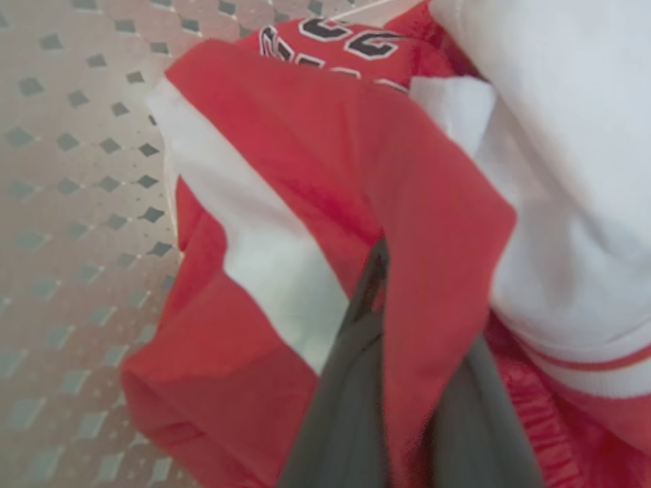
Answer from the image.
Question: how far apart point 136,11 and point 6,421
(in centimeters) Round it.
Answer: 10 cm

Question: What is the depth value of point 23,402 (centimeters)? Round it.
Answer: 12 cm

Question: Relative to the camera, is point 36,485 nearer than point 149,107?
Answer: yes

